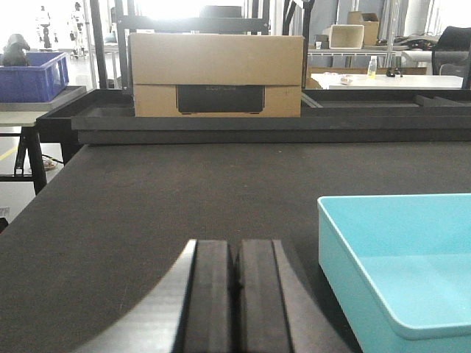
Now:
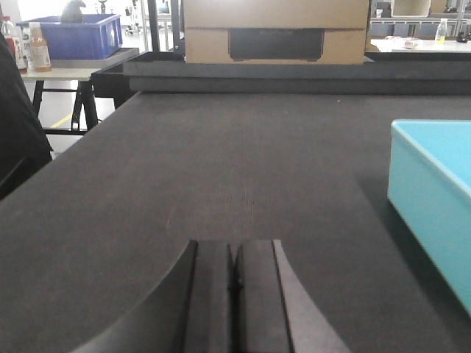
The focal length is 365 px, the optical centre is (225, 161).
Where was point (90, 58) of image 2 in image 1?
[35, 101]
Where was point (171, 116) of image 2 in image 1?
[121, 175]
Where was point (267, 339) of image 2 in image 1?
on the gripper
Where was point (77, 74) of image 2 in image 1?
[21, 120]
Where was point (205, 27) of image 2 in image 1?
[153, 83]
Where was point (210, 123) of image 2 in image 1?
[160, 183]
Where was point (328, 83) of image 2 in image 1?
[270, 134]
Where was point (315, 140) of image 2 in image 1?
[258, 200]
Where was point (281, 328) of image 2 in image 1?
on the gripper
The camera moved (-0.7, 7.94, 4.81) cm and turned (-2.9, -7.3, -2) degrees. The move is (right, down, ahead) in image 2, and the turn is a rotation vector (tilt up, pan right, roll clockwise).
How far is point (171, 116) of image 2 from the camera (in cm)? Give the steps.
Match in image 1: (121, 175)
Lens distortion: small
Corrected for the turn = (121, 175) rotated by (2.9, 7.3, 2) degrees = (170, 154)
Disparity in y = 154 - 116 = 38 px
Pixels from centre = 154 - 161 = -7 px
Depth = (focal length * move down - pixels from centre * move ahead) / disparity = (365 * 7.94 - (-7) * 4.81) / 38 = (2898.1 - (-33.67)) / 38 = 2931.77 / 38 = 77.2 cm
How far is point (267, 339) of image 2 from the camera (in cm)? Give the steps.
Match in image 1: it moves with the camera, so can't triangulate
Estimated depth ~ 7.3 cm
